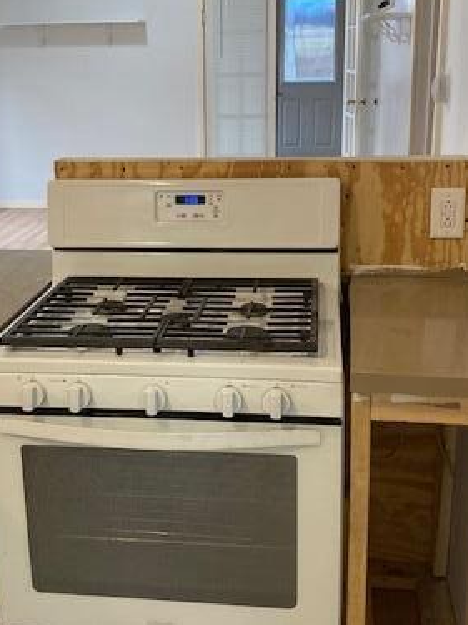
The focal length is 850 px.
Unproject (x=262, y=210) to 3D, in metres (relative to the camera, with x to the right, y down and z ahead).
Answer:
(0.07, -0.25, 2.06)

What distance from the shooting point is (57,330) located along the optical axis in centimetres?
176

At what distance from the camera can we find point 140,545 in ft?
5.71

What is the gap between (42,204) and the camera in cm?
792

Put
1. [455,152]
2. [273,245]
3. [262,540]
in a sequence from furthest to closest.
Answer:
1. [455,152]
2. [273,245]
3. [262,540]

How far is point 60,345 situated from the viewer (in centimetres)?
169

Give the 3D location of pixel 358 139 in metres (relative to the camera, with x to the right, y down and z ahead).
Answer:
(1.01, -1.41, 6.95)

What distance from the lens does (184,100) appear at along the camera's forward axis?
7459 mm

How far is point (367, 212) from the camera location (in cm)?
216

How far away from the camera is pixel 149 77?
7.45 metres

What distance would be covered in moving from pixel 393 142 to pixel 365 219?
2.95 meters

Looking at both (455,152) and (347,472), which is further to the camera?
(455,152)

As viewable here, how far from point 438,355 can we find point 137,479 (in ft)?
2.08

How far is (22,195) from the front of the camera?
7928 millimetres

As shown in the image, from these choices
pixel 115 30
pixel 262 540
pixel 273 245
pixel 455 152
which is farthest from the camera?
pixel 115 30

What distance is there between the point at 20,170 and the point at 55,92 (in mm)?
804

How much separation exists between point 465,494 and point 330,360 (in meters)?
0.65

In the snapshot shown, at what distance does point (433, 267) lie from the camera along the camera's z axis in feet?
7.15

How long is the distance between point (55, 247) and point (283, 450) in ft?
2.82

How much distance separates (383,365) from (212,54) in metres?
6.22

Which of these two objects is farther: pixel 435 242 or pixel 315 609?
pixel 435 242

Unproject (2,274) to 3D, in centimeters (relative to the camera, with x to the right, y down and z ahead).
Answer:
(-62, -10, 227)

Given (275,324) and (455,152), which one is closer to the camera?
(275,324)
